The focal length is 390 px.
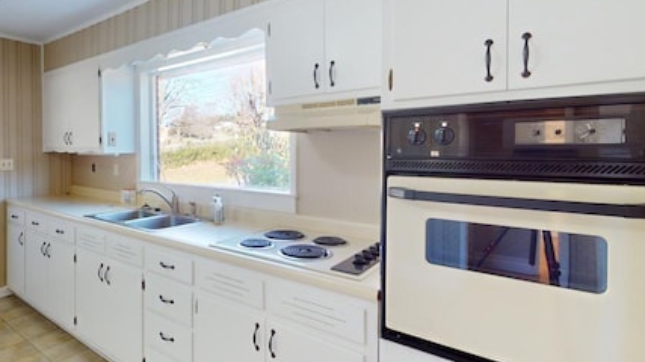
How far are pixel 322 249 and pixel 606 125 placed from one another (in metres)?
1.07

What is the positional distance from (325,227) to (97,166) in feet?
8.14

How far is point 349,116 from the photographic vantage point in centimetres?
162

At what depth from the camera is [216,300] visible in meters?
1.74

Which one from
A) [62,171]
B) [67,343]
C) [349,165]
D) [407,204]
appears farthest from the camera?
[62,171]

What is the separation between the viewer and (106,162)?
3275mm

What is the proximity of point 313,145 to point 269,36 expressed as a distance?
61cm

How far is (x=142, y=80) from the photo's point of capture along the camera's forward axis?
9.74 ft

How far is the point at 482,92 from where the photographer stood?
1.18m

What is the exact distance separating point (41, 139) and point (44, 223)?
1253 millimetres

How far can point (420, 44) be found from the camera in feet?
4.12

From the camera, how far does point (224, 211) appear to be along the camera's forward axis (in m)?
2.45

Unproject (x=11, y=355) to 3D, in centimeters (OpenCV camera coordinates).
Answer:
(-208, 117, 240)

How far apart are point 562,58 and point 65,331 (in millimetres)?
3287

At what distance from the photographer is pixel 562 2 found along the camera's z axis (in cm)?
107

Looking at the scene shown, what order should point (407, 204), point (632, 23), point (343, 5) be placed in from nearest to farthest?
point (632, 23) < point (407, 204) < point (343, 5)

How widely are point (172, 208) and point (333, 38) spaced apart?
68.0 inches

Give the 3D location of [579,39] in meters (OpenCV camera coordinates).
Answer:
(0.62, -0.35, 1.06)

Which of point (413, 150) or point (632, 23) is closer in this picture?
point (632, 23)

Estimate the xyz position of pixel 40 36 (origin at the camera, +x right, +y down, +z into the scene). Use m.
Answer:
(-2.67, -1.36, 3.25)

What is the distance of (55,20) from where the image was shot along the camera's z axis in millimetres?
2851

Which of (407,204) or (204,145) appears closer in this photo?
(407,204)
